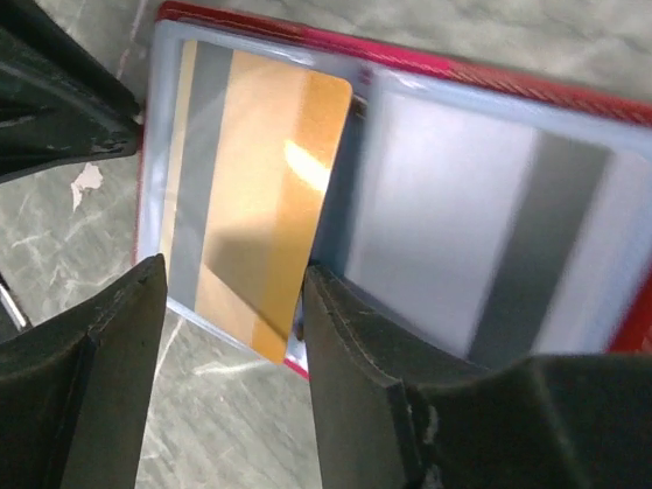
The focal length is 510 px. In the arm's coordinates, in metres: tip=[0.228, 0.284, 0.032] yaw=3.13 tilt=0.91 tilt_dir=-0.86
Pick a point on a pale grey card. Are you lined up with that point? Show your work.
Pale grey card: pixel (493, 232)
Spot straight below the gripper: (244, 264)
Offset right in the image ≈ 0.067 m
Offset up in the image ≈ 0.021 m
Image right, in the arm's axes = (cos(yaw), sin(yaw)) = (cos(3.13), sin(3.13)) = (-1.000, 0.012)
Image up, in the arm's axes = (-sin(yaw), cos(yaw)) = (-0.012, -1.000)
Move = offset right × image right + offset up × image up = 0.067 × (-1.000, 0.012) + 0.021 × (-0.012, -1.000) = (-0.067, -0.020) m
Target = tip + move = (0.228, 0.284) + (-0.067, -0.020) = (0.161, 0.264) m
Length of the move = √((-0.067)² + (-0.020)²) = 0.070 m
Lined up (within 0.02 m)? 0.070 ≥ 0.02, so no
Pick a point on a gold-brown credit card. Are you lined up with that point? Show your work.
Gold-brown credit card: pixel (260, 198)
Spot straight below the gripper: (244, 264)
Offset right in the image ≈ 0.006 m
Offset up in the image ≈ 0.021 m
Image right, in the arm's axes = (cos(yaw), sin(yaw)) = (cos(3.13), sin(3.13)) = (-1.000, 0.012)
Image up, in the arm's axes = (-sin(yaw), cos(yaw)) = (-0.012, -1.000)
Move = offset right × image right + offset up × image up = 0.006 × (-1.000, 0.012) + 0.021 × (-0.012, -1.000) = (-0.006, -0.021) m
Target = tip + move = (0.228, 0.284) + (-0.006, -0.021) = (0.222, 0.263) m
Length of the move = √((-0.006)² + (-0.021)²) = 0.022 m
Lined up (within 0.02 m)? 0.022 ≥ 0.02, so no
